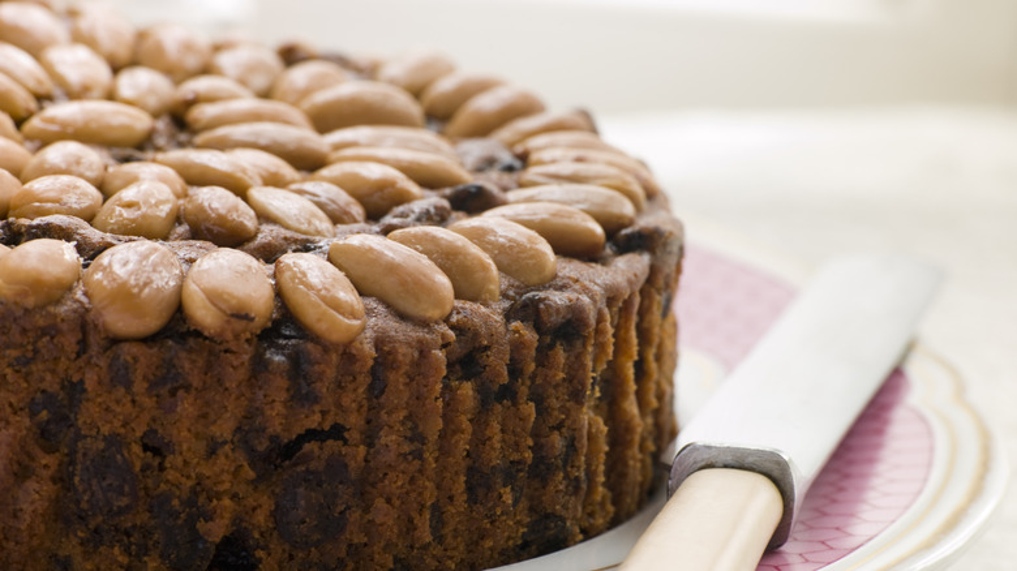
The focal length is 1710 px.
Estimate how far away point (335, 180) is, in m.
0.262
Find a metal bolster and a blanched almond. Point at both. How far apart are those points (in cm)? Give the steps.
Metal bolster: pixel (747, 463), depth ≈ 24.3 cm
Blanched almond: pixel (410, 164), depth ≈ 27.0 cm
Offset across the image ≈ 6.6 cm
Depth offset = 27.0 - 24.3 = 2.7 cm
Distance = √(offset across the image² + depth offset²) = √(6.6² + 2.7²) = 7.1 cm
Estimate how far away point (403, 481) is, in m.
0.232
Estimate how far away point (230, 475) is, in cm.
22.5
